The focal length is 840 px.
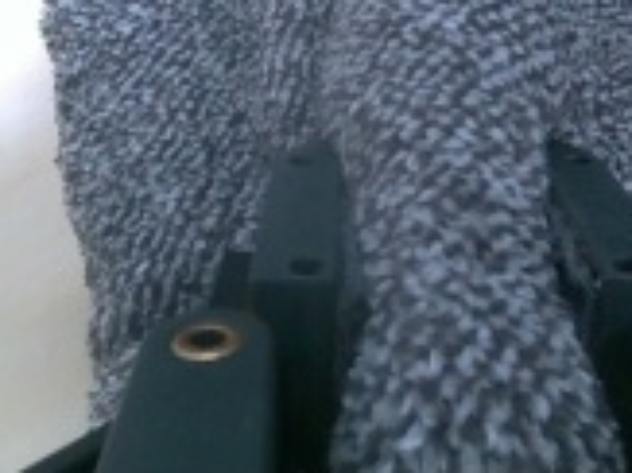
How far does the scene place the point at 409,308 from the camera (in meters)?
0.074

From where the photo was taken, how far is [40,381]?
18.7cm

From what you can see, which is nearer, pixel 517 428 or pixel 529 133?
pixel 517 428

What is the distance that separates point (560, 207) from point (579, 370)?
18mm

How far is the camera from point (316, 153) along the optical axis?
0.093m

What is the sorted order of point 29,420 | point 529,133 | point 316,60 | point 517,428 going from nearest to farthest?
point 517,428, point 529,133, point 316,60, point 29,420

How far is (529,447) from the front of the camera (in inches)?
2.60

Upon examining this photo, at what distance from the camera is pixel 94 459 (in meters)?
0.072

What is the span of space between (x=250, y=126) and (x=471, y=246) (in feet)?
0.186

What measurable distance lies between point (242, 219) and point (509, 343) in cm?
5.2

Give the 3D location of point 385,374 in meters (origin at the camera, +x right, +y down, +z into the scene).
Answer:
(0.006, 0.011, 0.072)

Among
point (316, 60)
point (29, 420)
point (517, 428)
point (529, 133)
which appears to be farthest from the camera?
point (29, 420)

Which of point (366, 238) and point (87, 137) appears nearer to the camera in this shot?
point (366, 238)

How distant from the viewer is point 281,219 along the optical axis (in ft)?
0.270

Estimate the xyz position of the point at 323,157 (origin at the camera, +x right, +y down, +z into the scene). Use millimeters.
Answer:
(1, -9, 93)

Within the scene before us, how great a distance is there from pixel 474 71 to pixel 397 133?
12 mm

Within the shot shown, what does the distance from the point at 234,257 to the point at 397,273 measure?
0.067 ft

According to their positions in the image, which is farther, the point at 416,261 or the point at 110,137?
the point at 110,137

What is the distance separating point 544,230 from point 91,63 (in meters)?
0.085

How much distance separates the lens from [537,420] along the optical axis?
0.067m

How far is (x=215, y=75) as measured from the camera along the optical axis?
132 mm

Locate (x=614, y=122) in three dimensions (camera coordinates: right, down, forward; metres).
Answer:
(0.037, -0.014, 0.103)

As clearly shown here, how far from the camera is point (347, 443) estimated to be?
73 mm
